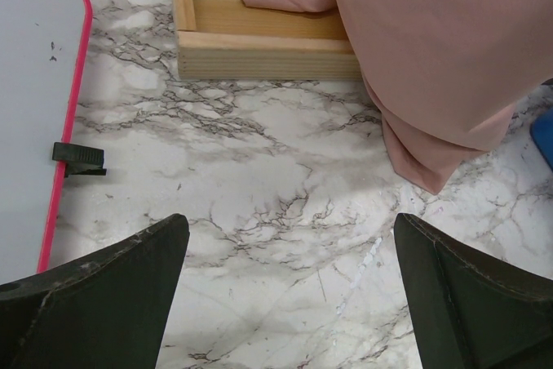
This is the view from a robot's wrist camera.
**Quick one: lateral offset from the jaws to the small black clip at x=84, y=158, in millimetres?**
154 millimetres to the left

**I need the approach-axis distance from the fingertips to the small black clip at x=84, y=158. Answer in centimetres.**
approx. 9 centimetres

